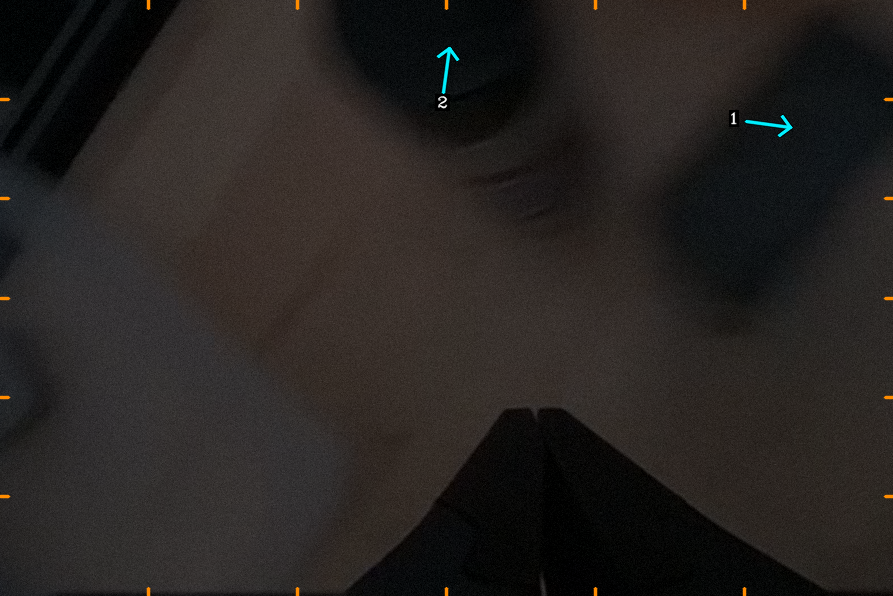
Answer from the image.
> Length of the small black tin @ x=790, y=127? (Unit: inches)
Roughly 2.1 inches
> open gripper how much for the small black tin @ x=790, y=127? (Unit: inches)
Roughly 1.0 inches
